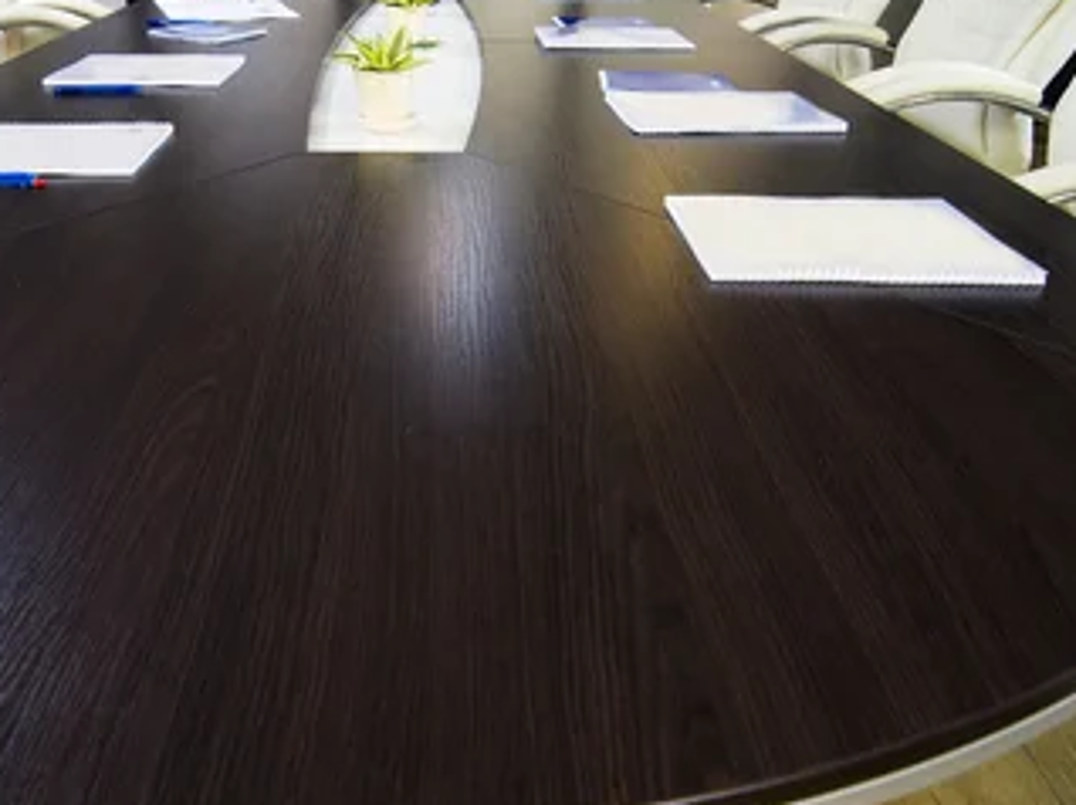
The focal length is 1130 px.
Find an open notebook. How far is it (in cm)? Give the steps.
Location: (844, 241)
Endpoints: (675, 221), (1043, 272)
Span in the image = √((1043 - 675)² + (272 - 221)²) = 372 px
Actual span ≈ 34.1 cm
Distance = focal length · actual span / span in the image = 1130 · 34.1 / 372 = 103.6 cm
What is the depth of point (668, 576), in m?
0.656
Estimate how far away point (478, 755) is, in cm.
56.7
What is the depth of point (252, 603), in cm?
63.8
